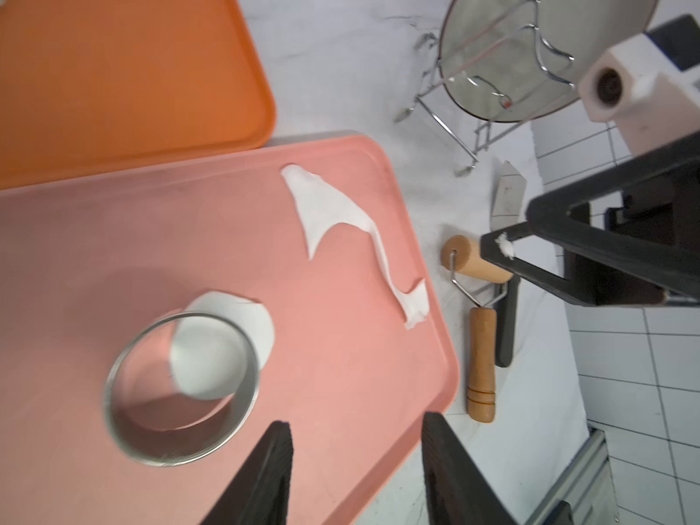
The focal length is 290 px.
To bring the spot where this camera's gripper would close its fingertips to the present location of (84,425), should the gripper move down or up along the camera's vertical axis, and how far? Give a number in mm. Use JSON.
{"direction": "down", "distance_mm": 31}

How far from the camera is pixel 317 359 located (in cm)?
23.7

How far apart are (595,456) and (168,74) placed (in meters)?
0.800

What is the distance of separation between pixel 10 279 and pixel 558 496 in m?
0.659

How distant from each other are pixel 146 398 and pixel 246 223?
0.392 feet

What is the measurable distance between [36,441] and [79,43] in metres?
0.204

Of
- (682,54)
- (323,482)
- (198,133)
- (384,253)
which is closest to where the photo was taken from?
(682,54)

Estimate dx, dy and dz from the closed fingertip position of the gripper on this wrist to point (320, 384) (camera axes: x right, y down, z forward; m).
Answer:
(-0.019, 0.042, 0.141)

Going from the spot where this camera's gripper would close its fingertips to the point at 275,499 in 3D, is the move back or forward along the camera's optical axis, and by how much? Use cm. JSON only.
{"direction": "back", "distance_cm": 2.0}

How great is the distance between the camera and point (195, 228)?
7.54 inches

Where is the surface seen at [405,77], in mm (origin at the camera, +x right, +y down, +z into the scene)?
(66, -208, 355)

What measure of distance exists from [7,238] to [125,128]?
0.268ft

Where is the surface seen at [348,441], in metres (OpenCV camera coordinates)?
(-0.002, 0.140, 0.246)

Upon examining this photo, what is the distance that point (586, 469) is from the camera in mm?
523

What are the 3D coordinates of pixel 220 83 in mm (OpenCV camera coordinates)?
(-97, -125, 214)

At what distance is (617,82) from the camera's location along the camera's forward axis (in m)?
0.143

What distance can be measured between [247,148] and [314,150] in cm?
6.2

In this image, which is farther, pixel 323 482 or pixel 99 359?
pixel 323 482

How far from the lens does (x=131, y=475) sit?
0.515ft

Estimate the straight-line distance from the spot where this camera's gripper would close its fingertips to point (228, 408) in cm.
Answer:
12.2

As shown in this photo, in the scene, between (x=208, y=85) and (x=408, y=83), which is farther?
(x=408, y=83)

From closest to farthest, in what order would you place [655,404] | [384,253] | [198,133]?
[198,133]
[384,253]
[655,404]

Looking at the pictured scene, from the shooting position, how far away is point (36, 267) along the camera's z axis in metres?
0.143

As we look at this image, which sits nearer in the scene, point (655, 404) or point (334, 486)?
point (334, 486)

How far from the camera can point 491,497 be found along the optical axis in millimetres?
66

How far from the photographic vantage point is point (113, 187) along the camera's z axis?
0.546 ft

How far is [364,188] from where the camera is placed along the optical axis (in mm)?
291
